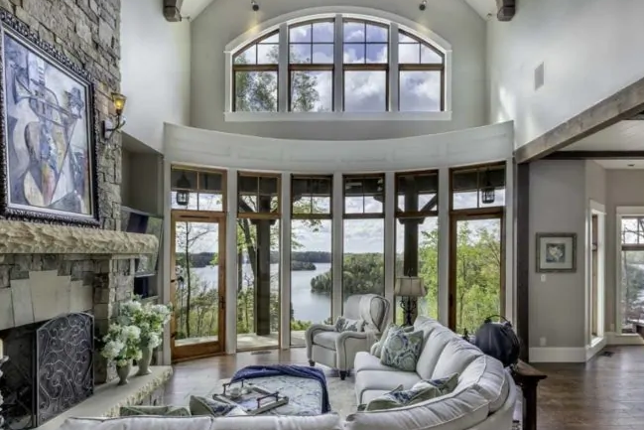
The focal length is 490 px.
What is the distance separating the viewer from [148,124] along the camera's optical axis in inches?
247

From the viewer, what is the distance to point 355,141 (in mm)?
7919

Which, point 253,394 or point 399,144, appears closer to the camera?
point 253,394

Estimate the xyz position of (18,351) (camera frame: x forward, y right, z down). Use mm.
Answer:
(3568, -2158, 964)

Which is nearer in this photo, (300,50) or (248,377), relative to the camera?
(248,377)

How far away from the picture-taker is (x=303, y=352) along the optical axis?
7.43m

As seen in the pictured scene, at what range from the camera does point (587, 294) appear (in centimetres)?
683

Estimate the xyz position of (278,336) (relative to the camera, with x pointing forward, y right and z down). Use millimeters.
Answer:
(7824, -687, 1908)

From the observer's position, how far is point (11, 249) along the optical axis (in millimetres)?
2961

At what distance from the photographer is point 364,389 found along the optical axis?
410cm

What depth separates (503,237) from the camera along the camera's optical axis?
6.98 meters

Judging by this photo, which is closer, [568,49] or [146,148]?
[568,49]

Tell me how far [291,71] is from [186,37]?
1.77 meters

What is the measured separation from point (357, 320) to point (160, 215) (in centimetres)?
304

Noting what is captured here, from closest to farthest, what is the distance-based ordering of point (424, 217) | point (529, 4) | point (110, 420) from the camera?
point (110, 420)
point (529, 4)
point (424, 217)

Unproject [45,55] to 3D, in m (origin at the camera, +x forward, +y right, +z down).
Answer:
(3.58, -2.02, -1.17)

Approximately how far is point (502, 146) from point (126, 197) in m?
5.33

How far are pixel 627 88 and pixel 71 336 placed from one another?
4964mm

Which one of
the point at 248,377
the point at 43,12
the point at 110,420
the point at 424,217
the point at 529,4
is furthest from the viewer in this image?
the point at 424,217

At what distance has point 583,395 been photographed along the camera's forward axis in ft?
17.1

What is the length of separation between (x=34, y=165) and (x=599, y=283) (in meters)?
8.04

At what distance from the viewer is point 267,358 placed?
7005 mm

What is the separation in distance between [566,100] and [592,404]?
3.11 metres
